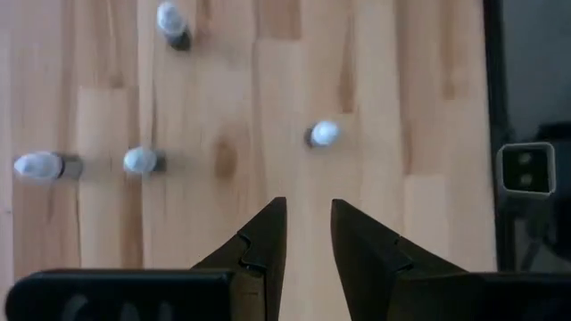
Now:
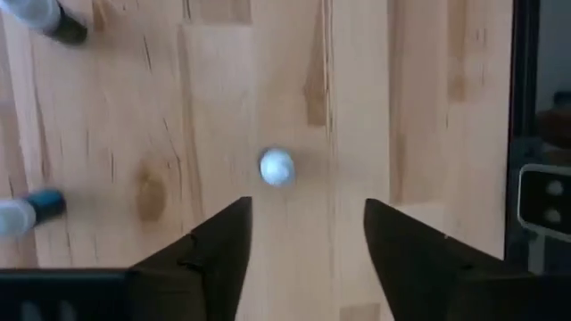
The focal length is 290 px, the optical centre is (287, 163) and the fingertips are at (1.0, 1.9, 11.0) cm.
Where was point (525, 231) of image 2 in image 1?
[509, 196]
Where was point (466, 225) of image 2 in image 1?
[462, 193]
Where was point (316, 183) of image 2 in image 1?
[346, 155]
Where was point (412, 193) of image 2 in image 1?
[419, 167]
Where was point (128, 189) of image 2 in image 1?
[210, 153]
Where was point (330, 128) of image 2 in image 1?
[357, 116]
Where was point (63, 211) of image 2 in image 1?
[164, 169]
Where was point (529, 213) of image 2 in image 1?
[509, 181]
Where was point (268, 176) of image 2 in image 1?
[312, 148]
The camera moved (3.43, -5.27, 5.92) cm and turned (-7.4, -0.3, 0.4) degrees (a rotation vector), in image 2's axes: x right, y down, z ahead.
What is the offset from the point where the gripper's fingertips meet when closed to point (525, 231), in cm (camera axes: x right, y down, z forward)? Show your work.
In image 1: (509, 196)
Lens distortion: small
Without the rotation = (509, 196) rotated by (7.4, 0.3, -0.4) degrees = (510, 157)
Disparity in y = 157 - 231 = -74 px
Pixels from centre = 157 - 163 = -6 px
Depth = (focal length × move down - pixels from centre × move ahead) / disparity = (290 × (-5.27) - (-6) × 5.92) / (-74) = (-1528.3 - (-35.52)) / (-74) = -1492.78 / (-74) = 20.2 cm
Right of the camera ≈ 16.8 cm
Down from the camera ≈ 4.8 cm
Offset = (right, down, depth) - fingertips = (16.8, 4.8, 20.2) - (1.0, 1.9, 11.0) = (15.8, 2.9, 9.2) cm
Between the fingers? no
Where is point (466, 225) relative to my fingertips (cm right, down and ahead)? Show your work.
In image 1: (462, 193)
Lens distortion: small
Without the rotation = (462, 193) rotated by (7.4, 0.3, -0.4) degrees = (463, 154)
Disparity in y = 154 - 225 = -71 px
Pixels from centre = 154 - 163 = -9 px
Depth = (focal length × move down - pixels from centre × move ahead) / disparity = (290 × (-5.27) - (-9) × 5.92) / (-71) = (-1528.3 - (-53.28)) / (-71) = -1475.02 / (-71) = 20.8 cm
Right of the camera ≈ 13.0 cm
Down from the camera ≈ 4.5 cm
Offset = (right, down, depth) - fingertips = (13.0, 4.5, 20.8) - (1.0, 1.9, 11.0) = (12.0, 2.6, 9.8) cm
Between the fingers? no
